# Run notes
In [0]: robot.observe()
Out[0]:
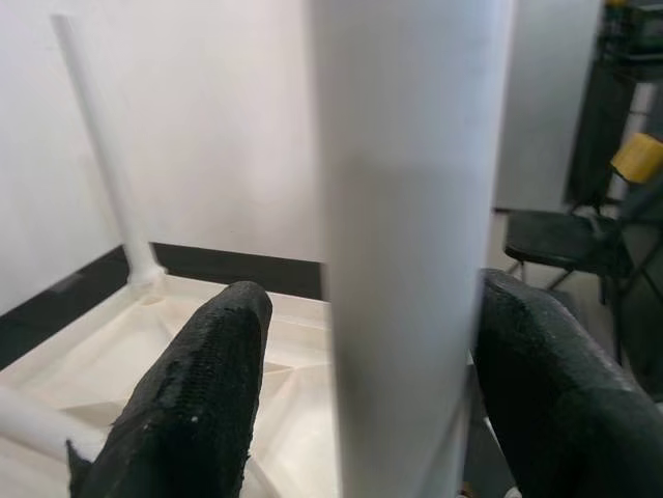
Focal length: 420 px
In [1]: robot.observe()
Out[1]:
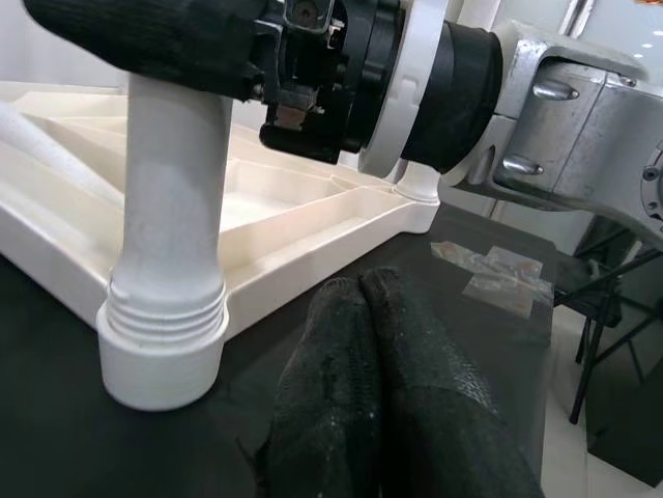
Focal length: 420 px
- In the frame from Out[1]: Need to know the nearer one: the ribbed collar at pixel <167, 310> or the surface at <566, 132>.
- the surface at <566, 132>
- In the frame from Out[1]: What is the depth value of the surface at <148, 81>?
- 5.4 inches
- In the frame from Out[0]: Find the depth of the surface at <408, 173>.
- 2.6 inches
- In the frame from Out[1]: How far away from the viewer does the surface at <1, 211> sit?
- 9.3 inches
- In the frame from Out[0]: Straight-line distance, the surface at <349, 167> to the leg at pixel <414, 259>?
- 0.7 inches
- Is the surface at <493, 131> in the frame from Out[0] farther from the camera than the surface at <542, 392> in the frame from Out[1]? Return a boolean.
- false
